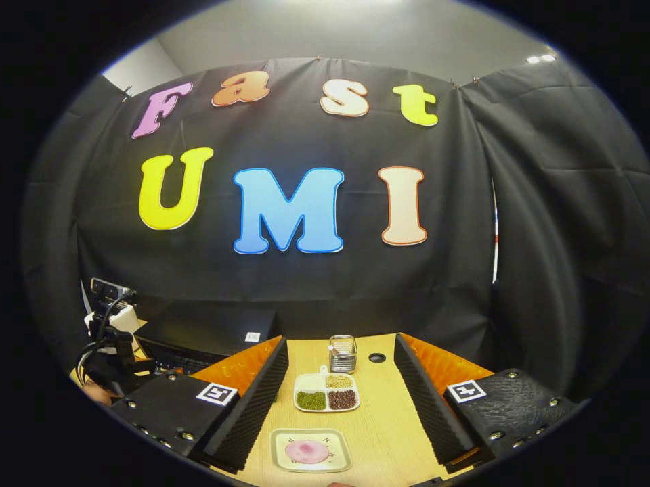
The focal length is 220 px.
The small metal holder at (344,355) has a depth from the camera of 535 millimeters.
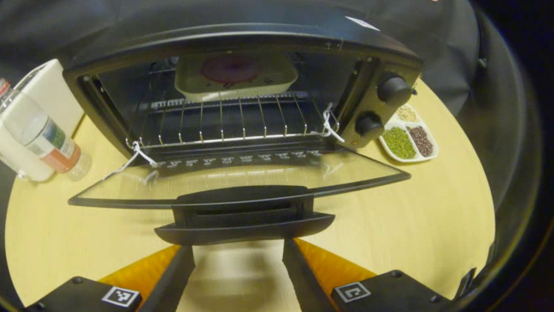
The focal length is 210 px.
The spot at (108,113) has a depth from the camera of 152 millimeters.
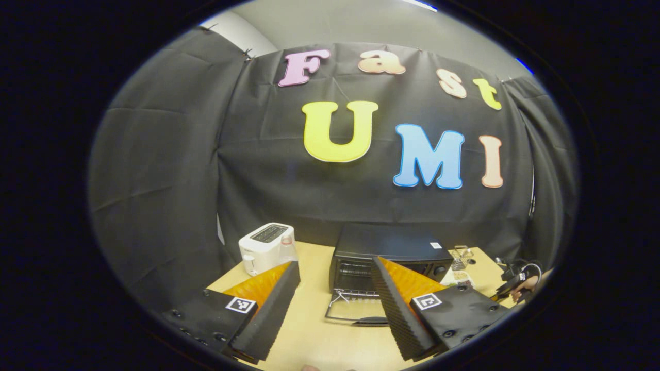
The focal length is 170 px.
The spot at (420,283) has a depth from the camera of 87 millimeters.
